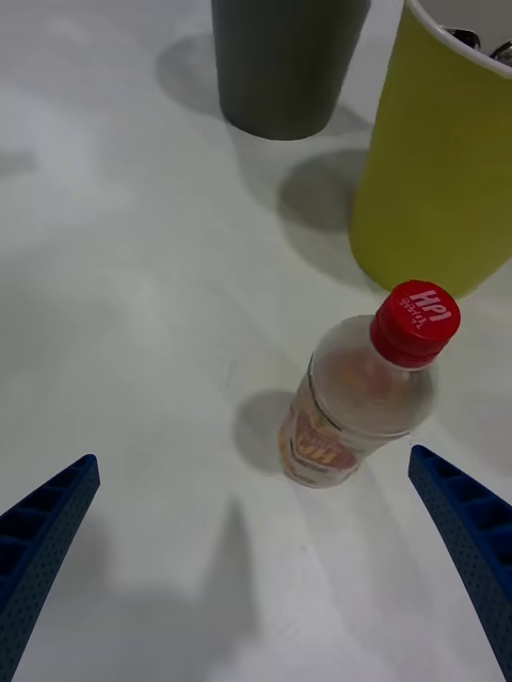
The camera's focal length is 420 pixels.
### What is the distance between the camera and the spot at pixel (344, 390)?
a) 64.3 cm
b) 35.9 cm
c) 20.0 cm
c

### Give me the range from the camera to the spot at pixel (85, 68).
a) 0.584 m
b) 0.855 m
a

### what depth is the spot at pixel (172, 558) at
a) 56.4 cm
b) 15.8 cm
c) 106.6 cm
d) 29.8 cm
d

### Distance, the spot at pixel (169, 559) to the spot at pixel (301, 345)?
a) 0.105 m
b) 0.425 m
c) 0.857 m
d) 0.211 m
d

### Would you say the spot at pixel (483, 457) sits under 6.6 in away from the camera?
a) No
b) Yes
a

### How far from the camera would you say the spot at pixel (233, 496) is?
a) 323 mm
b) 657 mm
a

